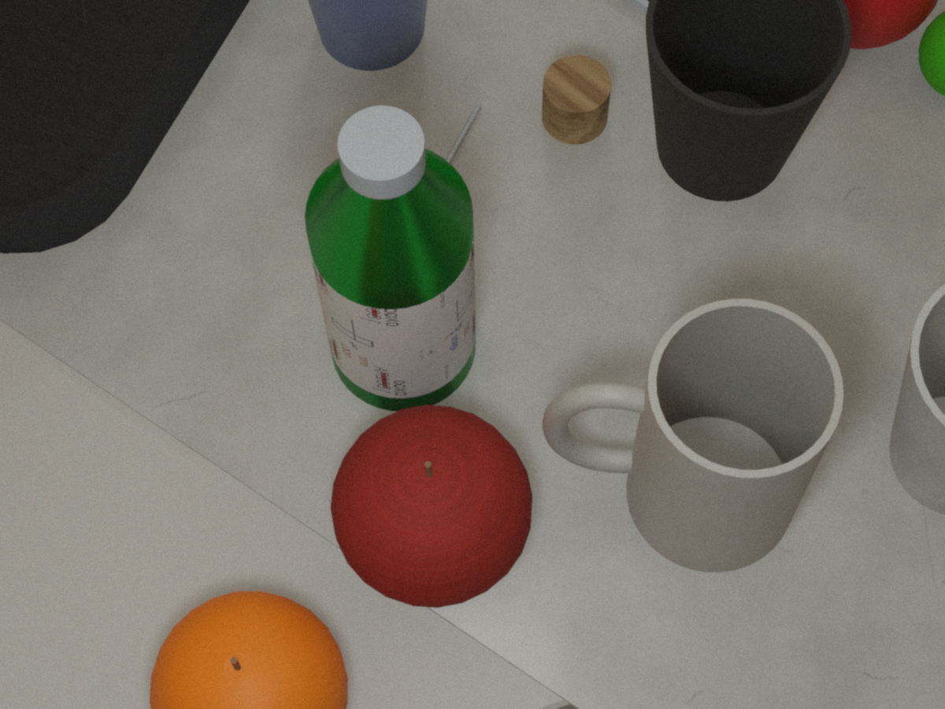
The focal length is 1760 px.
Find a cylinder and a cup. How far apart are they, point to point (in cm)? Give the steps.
Cylinder: at (576, 99), depth: about 77.7 cm
Cup: at (743, 75), depth: about 79.3 cm
Offset across the image: about 7.7 cm
Depth offset = 79.3 - 77.7 = 1.6 cm
Straight-line distance = sqrt(offset across the image^2 + depth offset^2) = sqrt(7.7^2 + 1.6^2) = 7.9 cm
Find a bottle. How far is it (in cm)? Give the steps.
Location: (394, 263)
Edges: (313, 270), (473, 244)
Size in the image = sqrt((473 - 313)^2 + (270 - 244)^2) = 162 px
Real size: about 6.0 cm
Depth = focal length * real size / size in the image = 1760 * 6.0 / 162 = 65.2 cm
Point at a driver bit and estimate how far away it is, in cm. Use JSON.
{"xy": [463, 134], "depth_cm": 79.8}
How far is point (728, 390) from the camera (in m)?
0.712
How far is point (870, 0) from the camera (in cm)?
76.7
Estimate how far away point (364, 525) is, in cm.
66.1
